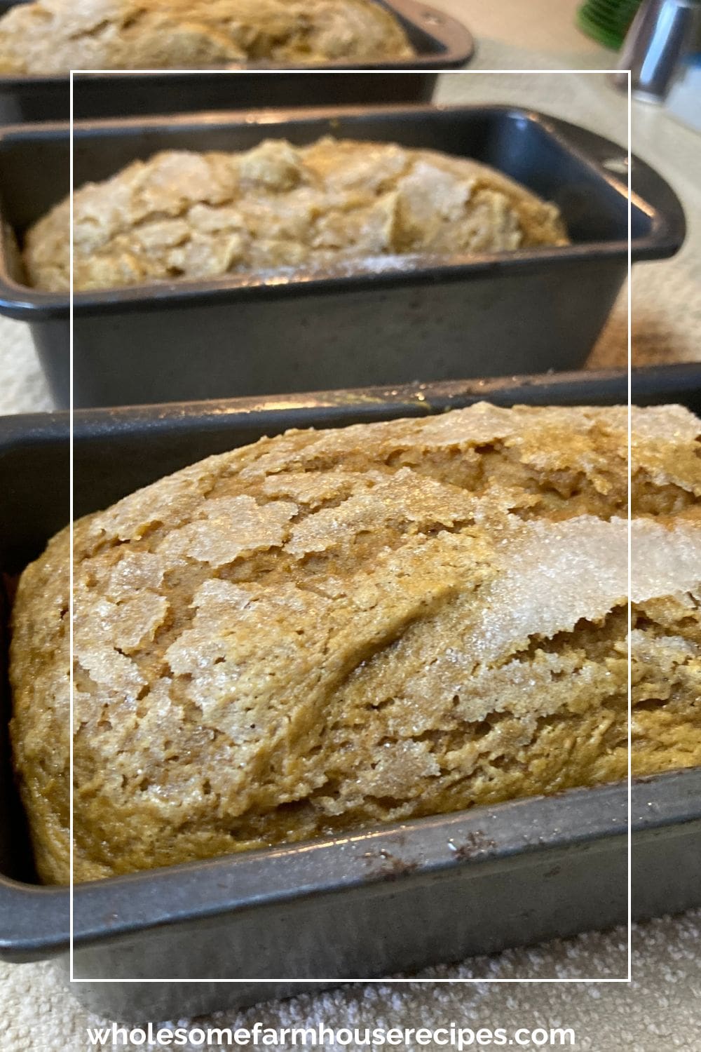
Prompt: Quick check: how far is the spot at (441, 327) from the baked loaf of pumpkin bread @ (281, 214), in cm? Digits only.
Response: 7.9

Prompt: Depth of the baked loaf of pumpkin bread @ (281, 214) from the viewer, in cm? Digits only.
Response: 51.2

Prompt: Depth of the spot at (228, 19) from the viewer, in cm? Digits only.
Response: 61.1

